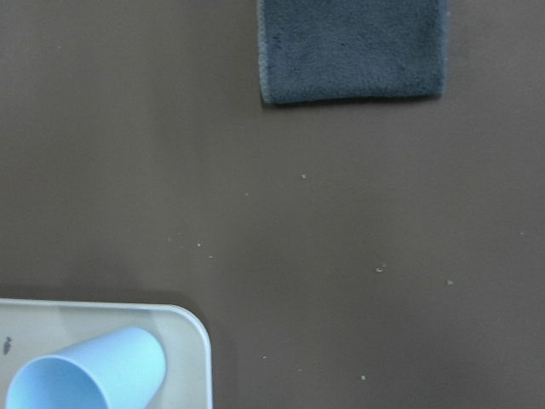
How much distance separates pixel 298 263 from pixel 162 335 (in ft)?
0.42

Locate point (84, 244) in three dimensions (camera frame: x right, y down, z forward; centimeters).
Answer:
(-16.3, 3.6, 34.0)

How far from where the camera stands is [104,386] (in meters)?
0.24

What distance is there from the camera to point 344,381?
0.29 metres

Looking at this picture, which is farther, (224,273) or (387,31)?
(224,273)

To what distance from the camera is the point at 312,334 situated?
299mm

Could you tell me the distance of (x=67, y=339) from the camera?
13.38 inches

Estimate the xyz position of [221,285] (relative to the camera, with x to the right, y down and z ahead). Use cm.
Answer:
(-4.1, 6.6, 31.5)

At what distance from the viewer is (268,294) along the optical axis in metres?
0.31

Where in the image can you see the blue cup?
(86, 377)

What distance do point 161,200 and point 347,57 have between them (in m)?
0.18

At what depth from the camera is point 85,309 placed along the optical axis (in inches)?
13.17

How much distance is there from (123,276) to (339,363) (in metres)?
0.19

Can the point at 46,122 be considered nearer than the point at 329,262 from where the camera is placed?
No

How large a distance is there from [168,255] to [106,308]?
0.231ft

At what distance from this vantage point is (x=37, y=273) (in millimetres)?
350

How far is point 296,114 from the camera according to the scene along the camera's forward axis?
0.30 meters

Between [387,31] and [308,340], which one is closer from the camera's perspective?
[387,31]
